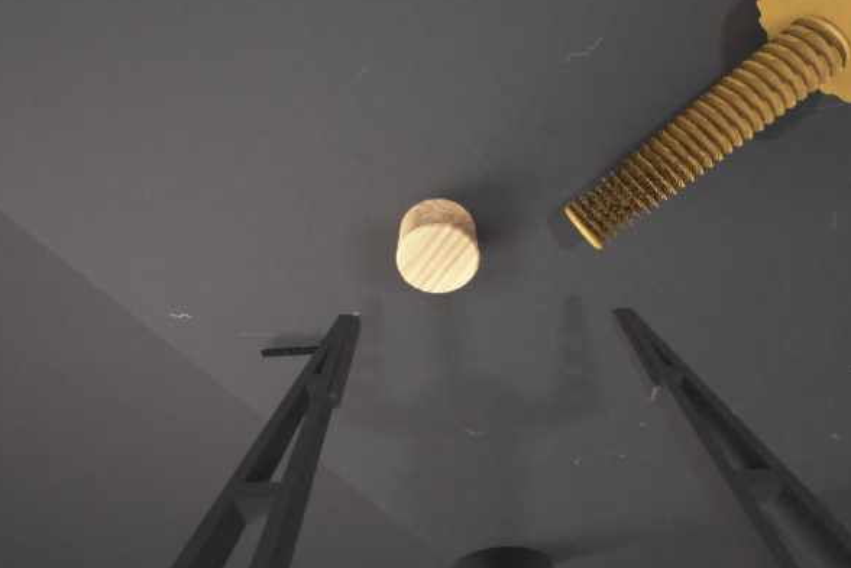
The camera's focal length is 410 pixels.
Work out how far left or right the bolt at [288, 351] is from the claw. Give it in meters. Answer in JSON. Positive means right.
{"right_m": -0.089}

distance from fingertips to the spot at pixel [175, 254]? Give it in meters. Answer in JSON.
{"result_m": 0.133}

My fingers vs the cylinder: how far apart, left to right? Give it in meters. Answer in JSON. Count right as positive.
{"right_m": -0.016}

What's the approach-axis offset to the bolt at [288, 351] from the fingertips? Give it in meters. Answer in JSON.
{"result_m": 0.038}

Is the bolt at [288, 351] higher or lower than the gripper's aim point in the wrist camera, and by what distance? Give it in meters. Answer in JSON. Use signs: + is down.
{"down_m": 0.051}

Where does the bolt at [831, 31] sit laterally compared with the fingertips? Give it in meters. Answer in JSON. Count right as positive.
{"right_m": 0.090}

